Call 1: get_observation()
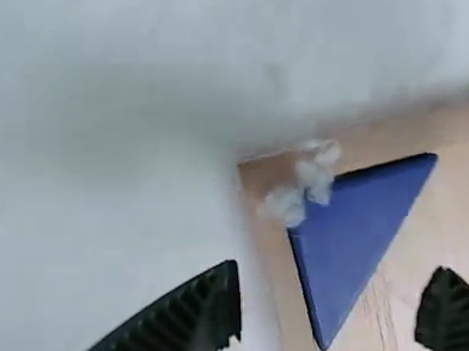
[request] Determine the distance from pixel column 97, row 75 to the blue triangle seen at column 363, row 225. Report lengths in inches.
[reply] 3.4 inches
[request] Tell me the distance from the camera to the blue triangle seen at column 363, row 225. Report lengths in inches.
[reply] 6.2 inches
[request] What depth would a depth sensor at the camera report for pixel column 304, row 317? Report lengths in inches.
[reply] 6.3 inches
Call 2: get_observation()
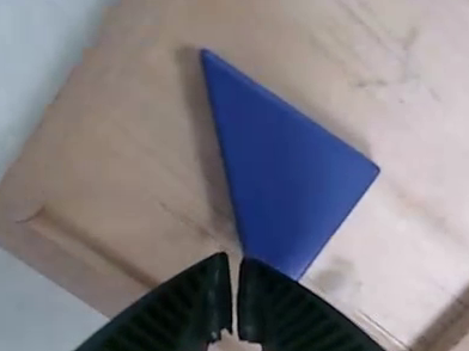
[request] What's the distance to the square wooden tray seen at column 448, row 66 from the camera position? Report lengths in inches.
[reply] 4.7 inches
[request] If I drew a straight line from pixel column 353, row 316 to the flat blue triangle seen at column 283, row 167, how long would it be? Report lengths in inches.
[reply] 1.8 inches
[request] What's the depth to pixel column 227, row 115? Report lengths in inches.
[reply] 4.8 inches
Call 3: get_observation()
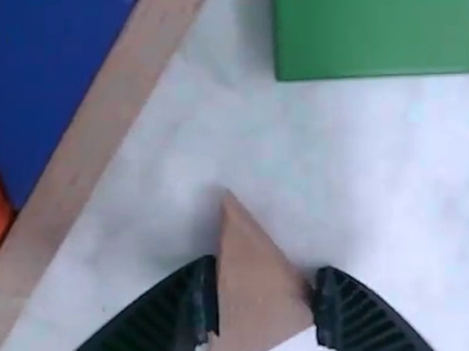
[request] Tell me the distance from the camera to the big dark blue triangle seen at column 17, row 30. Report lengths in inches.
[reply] 3.7 inches
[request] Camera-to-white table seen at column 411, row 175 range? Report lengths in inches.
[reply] 4.2 inches
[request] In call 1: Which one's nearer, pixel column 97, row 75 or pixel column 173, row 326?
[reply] Pixel column 173, row 326
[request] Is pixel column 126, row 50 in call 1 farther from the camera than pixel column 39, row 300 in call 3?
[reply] Yes
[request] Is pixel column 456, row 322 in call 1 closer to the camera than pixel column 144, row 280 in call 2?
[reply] Yes
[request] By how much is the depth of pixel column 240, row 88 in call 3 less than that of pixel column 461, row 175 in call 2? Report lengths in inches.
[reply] 0.8 inches
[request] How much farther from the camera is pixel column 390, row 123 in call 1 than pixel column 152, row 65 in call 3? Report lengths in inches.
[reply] 2.3 inches
